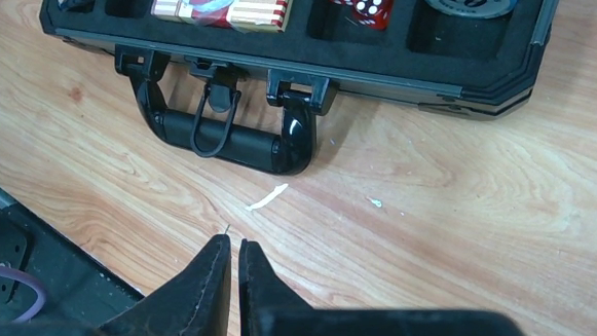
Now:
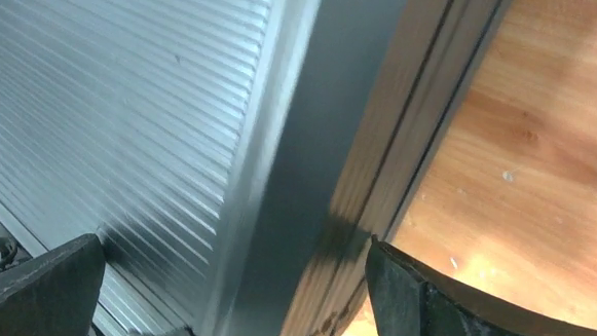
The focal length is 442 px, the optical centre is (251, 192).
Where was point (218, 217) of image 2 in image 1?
out of view
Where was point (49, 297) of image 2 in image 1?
on the gripper
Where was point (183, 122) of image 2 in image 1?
out of view
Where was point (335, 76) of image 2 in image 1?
out of view
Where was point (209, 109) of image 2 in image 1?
out of view
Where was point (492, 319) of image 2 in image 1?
on the gripper
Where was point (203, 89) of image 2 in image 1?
out of view
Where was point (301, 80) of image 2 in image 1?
out of view
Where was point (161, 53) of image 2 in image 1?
out of view
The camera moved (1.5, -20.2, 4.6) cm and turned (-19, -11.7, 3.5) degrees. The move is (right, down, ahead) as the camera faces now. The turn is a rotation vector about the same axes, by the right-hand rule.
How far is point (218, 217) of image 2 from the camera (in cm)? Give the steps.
Match in image 1: out of view, so can't triangulate
Depth by eye ≈ 10.6 cm
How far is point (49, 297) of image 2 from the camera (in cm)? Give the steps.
Match in image 1: it moves with the camera, so can't triangulate
Depth by eye ≈ 11.0 cm
